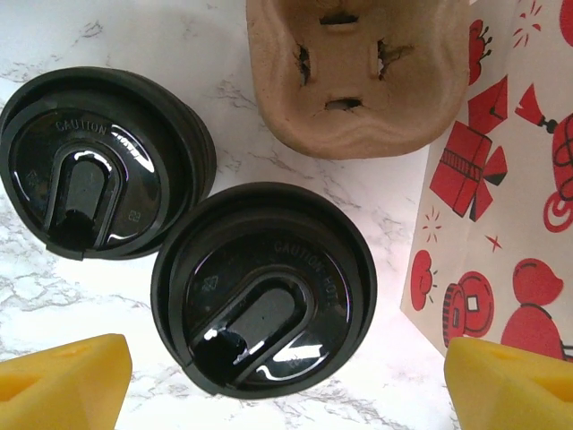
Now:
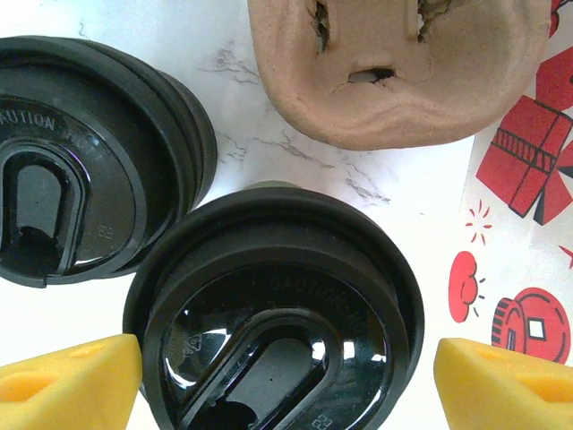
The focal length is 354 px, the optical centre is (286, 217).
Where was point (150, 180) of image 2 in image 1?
[173, 176]
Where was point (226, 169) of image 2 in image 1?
[223, 178]
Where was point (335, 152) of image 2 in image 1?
[314, 166]
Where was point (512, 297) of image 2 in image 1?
[456, 282]
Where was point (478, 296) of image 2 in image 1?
[432, 286]
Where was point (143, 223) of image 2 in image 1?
[166, 209]
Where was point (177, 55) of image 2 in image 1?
[186, 83]
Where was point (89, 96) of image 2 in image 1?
[133, 111]
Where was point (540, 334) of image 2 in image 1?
[475, 307]
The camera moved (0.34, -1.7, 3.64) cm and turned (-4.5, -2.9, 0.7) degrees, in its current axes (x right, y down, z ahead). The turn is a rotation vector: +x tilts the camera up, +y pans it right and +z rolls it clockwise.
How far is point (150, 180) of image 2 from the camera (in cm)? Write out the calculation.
Same point in image 1: (173, 176)
Lens distortion: small
Without the rotation = (173, 176) rotated by (4.5, 2.9, -0.7) degrees = (191, 150)
Shift in x = 191 − 150 = 41 px
Pixels from centre = 191 − 286 = -95 px
Depth = (focal length × move right − pixels from centre × move ahead) / shift = (354 × 0.34 − (-95) × 3.64) / 41 = (120.36 − (-345.8)) / 41 = 466.16 / 41 = 11.4 cm
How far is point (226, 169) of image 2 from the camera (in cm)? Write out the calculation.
Same point in image 1: (223, 178)
Lens distortion: small
Without the rotation = (223, 178) rotated by (4.5, 2.9, -0.7) degrees = (240, 151)
Shift in y = 151 − 169 = -18 px
Pixels from centre = 151 − 217 = -66 px
Depth = (focal length × move down − pixels from centre × move ahead) / shift = (354 × (-1.7) − (-66) × 3.64) / (-18) = (-601.8 − (-240.24)) / (-18) = -361.56 / (-18) = 20.1 cm
